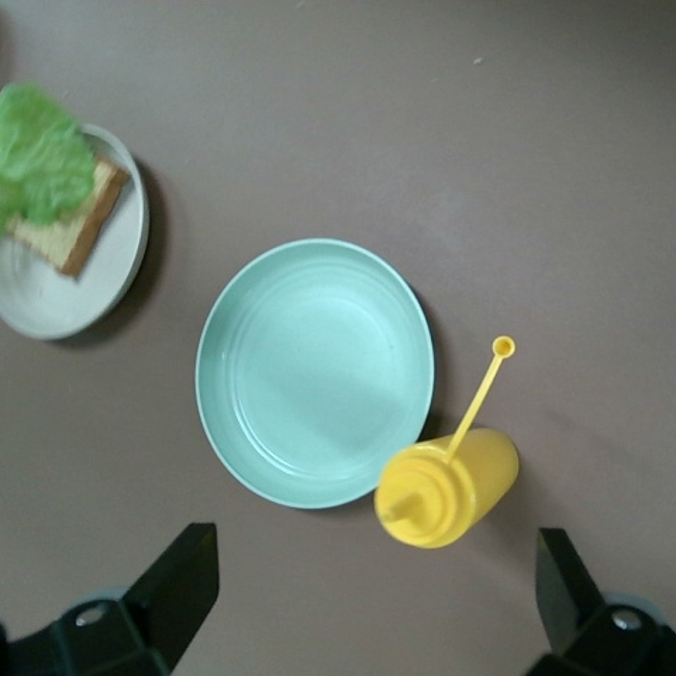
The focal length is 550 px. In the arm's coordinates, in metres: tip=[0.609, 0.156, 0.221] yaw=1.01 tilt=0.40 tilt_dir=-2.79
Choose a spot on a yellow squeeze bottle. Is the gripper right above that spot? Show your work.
Yellow squeeze bottle: pixel (440, 485)
Spot straight below the gripper: (445, 499)
Gap right in the image ~ -0.003 m
Gap up in the image ~ 0.006 m
Image right, in the arm's axes = (cos(yaw), sin(yaw)) = (cos(1.01), sin(1.01)) = (0.532, 0.847)
Image up, in the arm's axes = (-sin(yaw), cos(yaw)) = (-0.847, 0.532)
Move = gap right * image right + gap up * image up = -0.003 * (0.532, 0.847) + 0.006 * (-0.847, 0.532) = (-0.007, 0.001) m
New position = tip + move = (0.609, 0.156) + (-0.007, 0.001) = (0.602, 0.157) m
Length of the move = sqrt((-0.007)**2 + 0.001**2) = 0.007 m
Lined up (within 0.02 m)? 0.007 < 0.02, so yes
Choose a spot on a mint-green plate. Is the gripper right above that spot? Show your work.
Mint-green plate: pixel (316, 365)
Spot straight below the gripper: (445, 499)
Gap right in the image ~ -0.142 m
Gap up in the image ~ 0.074 m
Image right, in the arm's axes = (cos(yaw), sin(yaw)) = (cos(1.01), sin(1.01)) = (0.532, 0.847)
Image up, in the arm's axes = (-sin(yaw), cos(yaw)) = (-0.847, 0.532)
Move = gap right * image right + gap up * image up = -0.142 * (0.532, 0.847) + 0.074 * (-0.847, 0.532) = (-0.138, -0.081) m
New position = tip + move = (0.609, 0.156) + (-0.138, -0.081) = (0.471, 0.075) m
Length of the move = sqrt((-0.138)**2 + (-0.081)**2) = 0.160 m
Lined up (within 0.02 m)? 0.160 >= 0.02, so no
